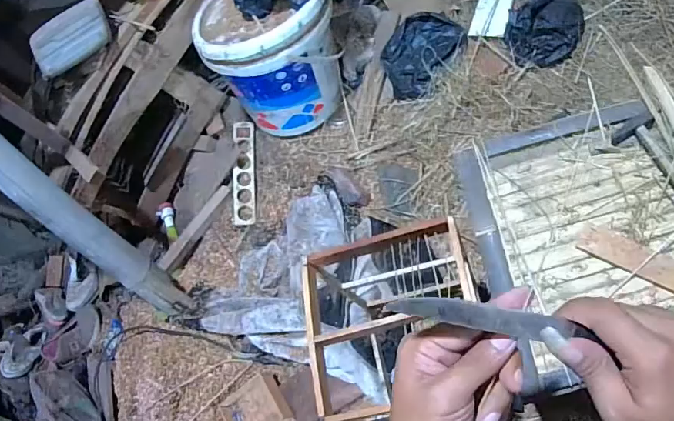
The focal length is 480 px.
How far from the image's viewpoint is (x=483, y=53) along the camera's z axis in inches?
40.50

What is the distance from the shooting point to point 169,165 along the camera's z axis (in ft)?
3.937

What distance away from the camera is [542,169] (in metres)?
0.568

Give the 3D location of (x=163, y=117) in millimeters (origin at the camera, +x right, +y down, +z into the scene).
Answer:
(-487, -256, 1235)

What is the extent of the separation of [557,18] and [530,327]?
93.7 centimetres

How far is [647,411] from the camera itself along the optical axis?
20.8 centimetres

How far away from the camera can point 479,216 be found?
1.906ft

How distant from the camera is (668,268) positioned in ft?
1.486

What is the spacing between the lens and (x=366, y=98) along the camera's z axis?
1.138 meters

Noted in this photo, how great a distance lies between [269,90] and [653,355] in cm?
93.2

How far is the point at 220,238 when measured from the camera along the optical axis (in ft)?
3.823

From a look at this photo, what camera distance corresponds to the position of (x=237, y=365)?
991 mm

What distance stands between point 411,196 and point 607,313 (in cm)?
75.2

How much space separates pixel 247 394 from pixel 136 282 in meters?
0.336

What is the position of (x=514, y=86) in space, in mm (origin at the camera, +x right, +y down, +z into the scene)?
(387, -287, 990)

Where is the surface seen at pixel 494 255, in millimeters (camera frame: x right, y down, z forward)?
(191, 55, 557)
